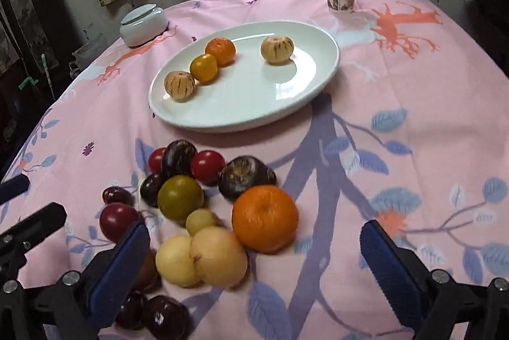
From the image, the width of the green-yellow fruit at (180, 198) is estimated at 4cm.
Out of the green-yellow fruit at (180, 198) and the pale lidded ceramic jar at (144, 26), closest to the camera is the green-yellow fruit.
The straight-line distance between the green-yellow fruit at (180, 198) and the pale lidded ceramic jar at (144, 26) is 55cm.
